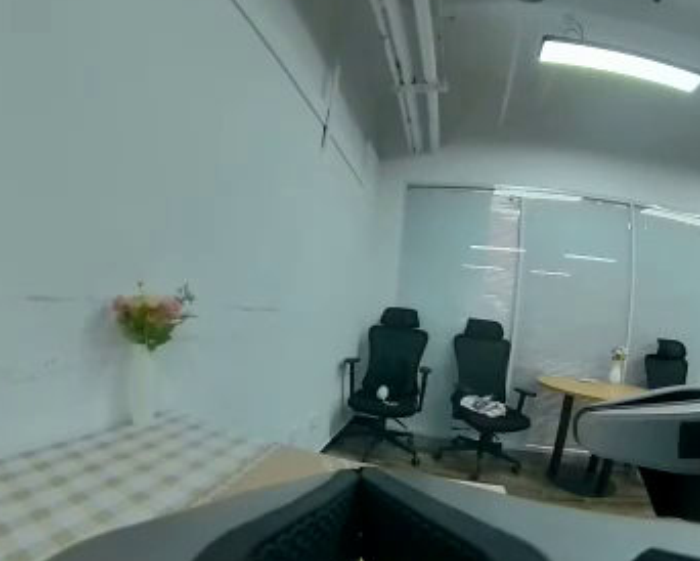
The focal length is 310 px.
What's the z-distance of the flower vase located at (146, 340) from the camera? I'd estimate 2.1 feet.
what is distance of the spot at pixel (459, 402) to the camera It's about 7.1 feet away.
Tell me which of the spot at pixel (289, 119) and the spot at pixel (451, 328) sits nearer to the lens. That would be the spot at pixel (289, 119).
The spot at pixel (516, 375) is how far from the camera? Roughly 8.0 feet.
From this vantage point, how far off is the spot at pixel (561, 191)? It's about 8.3 feet away.
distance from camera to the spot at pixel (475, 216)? 8.9 feet or so.
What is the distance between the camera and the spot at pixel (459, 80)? The camera is 9.2 feet from the spot at pixel (459, 80).
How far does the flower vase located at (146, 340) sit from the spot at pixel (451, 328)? About 8.0 feet apart.
